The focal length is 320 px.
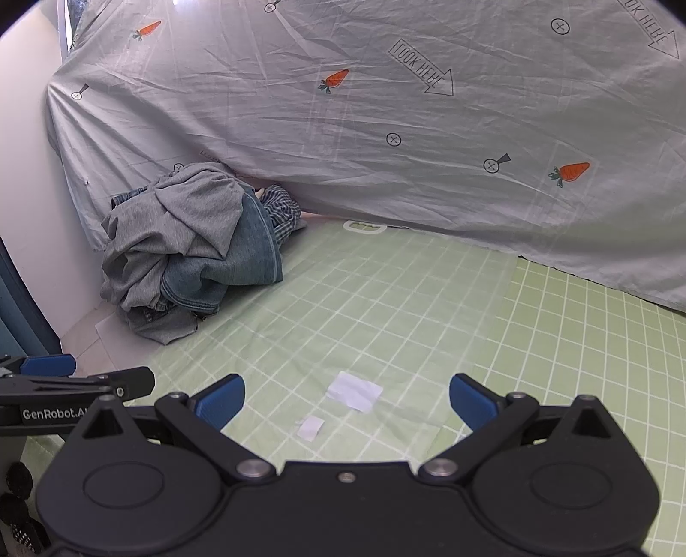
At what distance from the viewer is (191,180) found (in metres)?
0.472

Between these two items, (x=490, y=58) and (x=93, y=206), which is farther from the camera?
(x=93, y=206)

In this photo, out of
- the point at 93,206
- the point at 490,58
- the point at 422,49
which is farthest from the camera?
the point at 93,206

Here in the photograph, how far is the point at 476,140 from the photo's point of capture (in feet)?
1.512

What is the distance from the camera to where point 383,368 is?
1.248 ft

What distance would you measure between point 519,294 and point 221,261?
46.0cm

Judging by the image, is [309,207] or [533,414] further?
[309,207]

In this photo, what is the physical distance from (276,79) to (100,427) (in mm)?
701

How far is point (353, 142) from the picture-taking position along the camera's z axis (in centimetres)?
58.4

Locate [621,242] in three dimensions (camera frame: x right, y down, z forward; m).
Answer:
(0.437, -0.091, 0.376)

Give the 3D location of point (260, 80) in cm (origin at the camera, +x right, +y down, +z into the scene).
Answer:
(-19.6, -46.8, 55.1)

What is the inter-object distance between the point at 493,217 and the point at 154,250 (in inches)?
22.38

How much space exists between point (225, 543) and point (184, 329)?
0.521 m

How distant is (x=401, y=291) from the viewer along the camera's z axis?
1.602ft

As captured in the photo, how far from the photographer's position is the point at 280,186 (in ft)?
2.250

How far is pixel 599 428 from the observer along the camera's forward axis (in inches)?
2.45

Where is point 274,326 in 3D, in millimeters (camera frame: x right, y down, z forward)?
(-116, 42, 469)

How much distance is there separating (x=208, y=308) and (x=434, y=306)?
1.174 ft

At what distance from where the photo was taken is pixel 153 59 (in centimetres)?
44.6

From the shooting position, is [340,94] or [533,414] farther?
[340,94]

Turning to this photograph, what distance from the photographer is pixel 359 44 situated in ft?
1.483

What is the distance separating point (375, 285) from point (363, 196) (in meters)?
0.234

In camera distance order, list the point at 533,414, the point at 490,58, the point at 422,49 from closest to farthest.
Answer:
1. the point at 533,414
2. the point at 490,58
3. the point at 422,49
